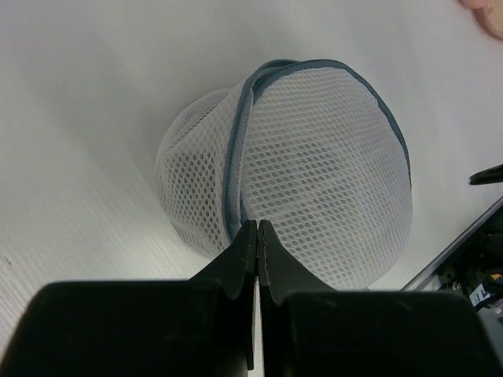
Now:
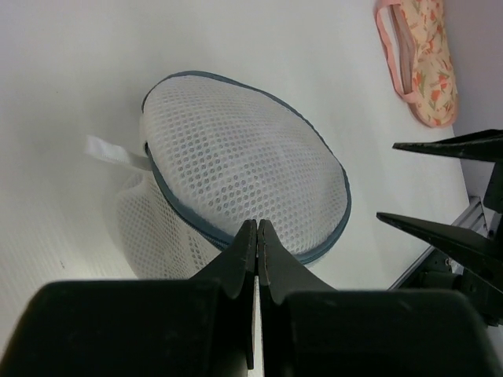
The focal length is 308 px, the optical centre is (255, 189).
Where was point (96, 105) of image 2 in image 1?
[14, 62]
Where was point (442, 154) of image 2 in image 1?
moved
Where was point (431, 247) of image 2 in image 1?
[499, 202]
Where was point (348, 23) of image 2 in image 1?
out of view
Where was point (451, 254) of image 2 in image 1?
out of view
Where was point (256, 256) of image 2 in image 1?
on the gripper
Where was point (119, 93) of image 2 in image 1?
[43, 43]
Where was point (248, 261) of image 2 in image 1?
on the gripper
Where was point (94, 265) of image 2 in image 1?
[48, 257]
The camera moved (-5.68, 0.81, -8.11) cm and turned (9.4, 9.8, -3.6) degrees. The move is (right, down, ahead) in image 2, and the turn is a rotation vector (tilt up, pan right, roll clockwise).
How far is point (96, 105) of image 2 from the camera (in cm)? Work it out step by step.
In image 1: (14, 62)
Lens distortion: small
Without the rotation = (14, 62) rotated by (-9.4, -9.8, 3.6) degrees = (-57, 85)
Shift in x = -57 − 96 = -153 px
Pixels from centre = -57 − 255 = -312 px
Depth = (focal length × move right − pixels from centre × move ahead) ÷ shift = (308 × (-5.68) − (-312) × (-8.11)) ÷ (-153) = (-1749.44 − 2530.32) ÷ (-153) = -4279.76 ÷ (-153) = 28.0 cm
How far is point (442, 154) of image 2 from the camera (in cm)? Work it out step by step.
In image 1: it moved, so can't triangulate
Depth by eye ≈ 21.0 cm
